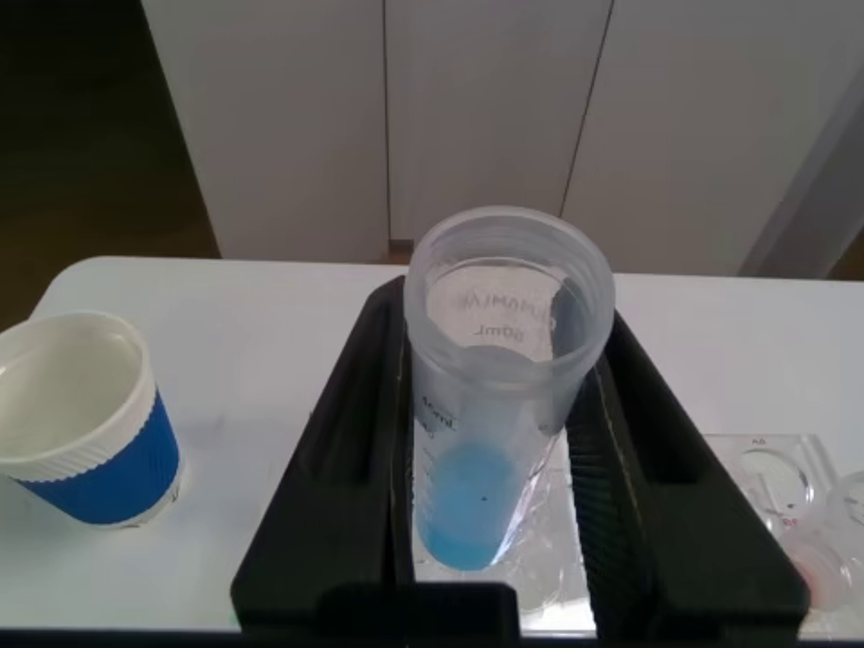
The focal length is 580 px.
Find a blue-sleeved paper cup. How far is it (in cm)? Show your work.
Position in the image: (54, 416)
Edge pixels: (32, 491), (128, 324)
Apparent span = sqrt((128 - 32)**2 + (491 - 324)**2) = 193 px
Real span ~ 7.8 cm
Depth = focal length * real span / apparent span = 580 * 7.8 / 193 = 23.4 cm
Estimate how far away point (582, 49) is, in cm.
101.9
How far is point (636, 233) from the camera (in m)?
1.204
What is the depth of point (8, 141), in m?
1.860
